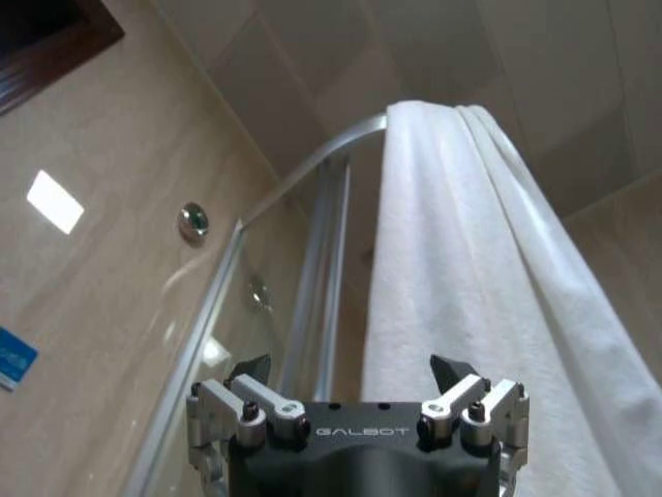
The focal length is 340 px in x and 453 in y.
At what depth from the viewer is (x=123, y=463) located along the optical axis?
666 mm

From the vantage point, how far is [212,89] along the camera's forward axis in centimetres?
126.1

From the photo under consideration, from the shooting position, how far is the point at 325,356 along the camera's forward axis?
55.0cm

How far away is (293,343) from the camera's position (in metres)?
0.582

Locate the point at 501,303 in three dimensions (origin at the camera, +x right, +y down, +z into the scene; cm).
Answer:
(23.6, 4.9, 47.9)

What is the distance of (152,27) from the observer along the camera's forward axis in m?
1.112

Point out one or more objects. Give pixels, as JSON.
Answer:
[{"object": "white towel", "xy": [485, 280]}]

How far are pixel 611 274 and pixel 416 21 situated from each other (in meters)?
0.974

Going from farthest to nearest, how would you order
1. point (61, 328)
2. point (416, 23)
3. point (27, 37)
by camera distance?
point (416, 23) → point (27, 37) → point (61, 328)

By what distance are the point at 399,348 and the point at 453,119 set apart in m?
0.582

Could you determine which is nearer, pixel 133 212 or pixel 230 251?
pixel 133 212

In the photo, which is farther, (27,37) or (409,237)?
(27,37)

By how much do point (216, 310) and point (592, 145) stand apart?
1.385m

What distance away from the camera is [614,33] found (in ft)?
3.485

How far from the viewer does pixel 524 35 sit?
3.552ft

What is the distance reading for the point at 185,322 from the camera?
871mm

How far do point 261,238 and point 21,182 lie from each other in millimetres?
585

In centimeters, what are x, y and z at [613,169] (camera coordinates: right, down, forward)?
(107.3, -25.3, 129.5)
